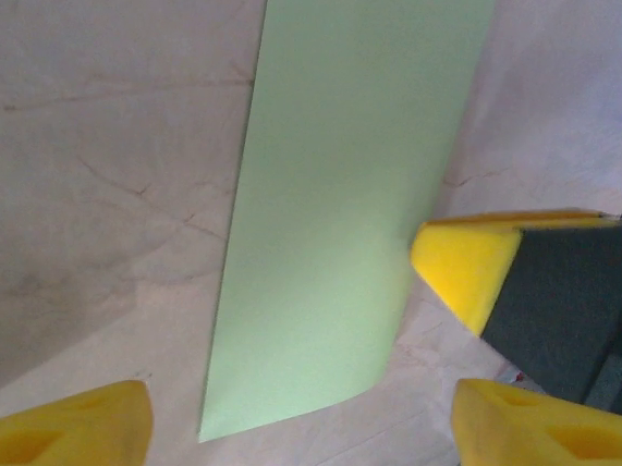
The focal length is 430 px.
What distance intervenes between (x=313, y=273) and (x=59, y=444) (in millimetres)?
99

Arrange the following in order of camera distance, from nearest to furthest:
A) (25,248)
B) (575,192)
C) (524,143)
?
(25,248), (524,143), (575,192)

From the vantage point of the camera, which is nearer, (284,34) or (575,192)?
(284,34)

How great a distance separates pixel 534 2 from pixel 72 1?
187mm

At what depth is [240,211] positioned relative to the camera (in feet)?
0.400

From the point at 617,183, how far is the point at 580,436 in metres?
0.394

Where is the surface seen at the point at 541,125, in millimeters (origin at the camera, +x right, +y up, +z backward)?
(126, 59, -237)

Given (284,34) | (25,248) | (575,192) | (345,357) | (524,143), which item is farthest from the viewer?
(575,192)

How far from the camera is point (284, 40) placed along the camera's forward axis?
0.112 meters

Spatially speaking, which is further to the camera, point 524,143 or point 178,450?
point 524,143

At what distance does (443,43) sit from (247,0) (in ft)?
0.276

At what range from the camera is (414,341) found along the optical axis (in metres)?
0.226

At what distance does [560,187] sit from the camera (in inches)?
11.43

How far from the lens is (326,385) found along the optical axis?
18.4cm

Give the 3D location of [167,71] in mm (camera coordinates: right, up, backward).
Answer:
(-32, 36, -95)

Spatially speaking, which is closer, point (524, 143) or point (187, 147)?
point (187, 147)

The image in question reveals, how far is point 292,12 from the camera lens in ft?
0.365

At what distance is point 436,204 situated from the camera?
19.2cm

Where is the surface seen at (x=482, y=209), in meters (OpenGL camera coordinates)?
(0.088, 0.012, -0.224)

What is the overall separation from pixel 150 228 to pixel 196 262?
1.8 centimetres

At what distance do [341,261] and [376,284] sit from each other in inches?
1.16

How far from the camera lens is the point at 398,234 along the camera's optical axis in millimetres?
180

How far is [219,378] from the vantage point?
0.457 ft
